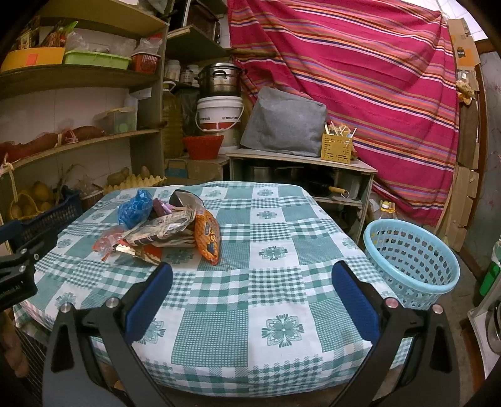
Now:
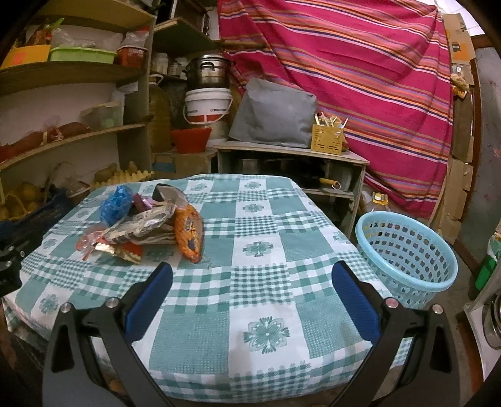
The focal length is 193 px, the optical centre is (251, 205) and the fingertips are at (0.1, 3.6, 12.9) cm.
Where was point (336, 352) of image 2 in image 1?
[346, 347]
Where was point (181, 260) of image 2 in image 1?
[201, 263]
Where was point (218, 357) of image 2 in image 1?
[238, 351]
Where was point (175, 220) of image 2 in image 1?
[194, 225]
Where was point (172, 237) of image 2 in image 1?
[192, 240]
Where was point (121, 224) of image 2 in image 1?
[141, 227]
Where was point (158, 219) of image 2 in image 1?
[179, 223]
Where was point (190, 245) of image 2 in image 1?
[209, 249]
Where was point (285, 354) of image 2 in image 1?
[300, 348]
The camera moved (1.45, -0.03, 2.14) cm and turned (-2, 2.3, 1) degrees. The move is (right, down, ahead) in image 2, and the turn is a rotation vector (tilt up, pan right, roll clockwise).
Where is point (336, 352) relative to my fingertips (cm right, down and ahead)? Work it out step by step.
Same point in image 1: (346, 347)
Lens distortion: noticeable, but triangulation still works here
Without the rotation = (346, 347) rotated by (2, -2.3, -1) degrees = (337, 333)
Disparity in y = 333 - 352 = -19 px
Pixels from centre = 333 - 205 = 128 px
Depth = (focal length · move down - pixels from centre · move ahead) / disparity = (193 · (-0.03) - 128 · 2.14) / (-19) = (-5.79 - 273.92) / (-19) = -279.71 / (-19) = 14.7 cm
Right of the camera ≈ 9.2 cm
Down from the camera ≈ 15.9 cm
Offset = (right, down, depth) - fingertips = (9.2, 15.9, 14.7) - (0.1, 3.6, 12.9) = (9.1, 12.3, 1.8) cm
Would the fingertips close on that exact spot? no
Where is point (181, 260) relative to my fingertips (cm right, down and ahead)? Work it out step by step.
Same point in image 1: (201, 263)
Lens distortion: too large to triangulate
Depth ≈ 27.1 cm
Right of the camera ≈ -10.6 cm
Down from the camera ≈ 8.4 cm
Offset = (right, down, depth) - fingertips = (-10.6, 8.4, 27.1) - (0.1, 3.6, 12.9) = (-10.7, 4.8, 14.2) cm
Would the fingertips close on that exact spot? no
